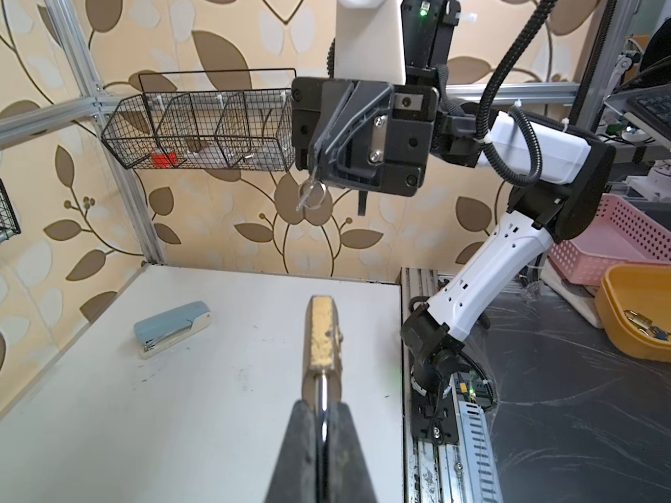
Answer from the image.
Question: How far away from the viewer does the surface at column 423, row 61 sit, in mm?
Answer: I'd say 271 millimeters.

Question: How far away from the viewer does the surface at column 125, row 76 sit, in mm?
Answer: Somewhere near 708 millimeters.

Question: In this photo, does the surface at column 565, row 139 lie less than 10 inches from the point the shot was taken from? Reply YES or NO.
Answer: NO

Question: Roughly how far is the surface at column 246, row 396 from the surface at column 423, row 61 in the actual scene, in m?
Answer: About 0.563 meters.

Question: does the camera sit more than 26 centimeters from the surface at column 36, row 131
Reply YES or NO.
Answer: YES

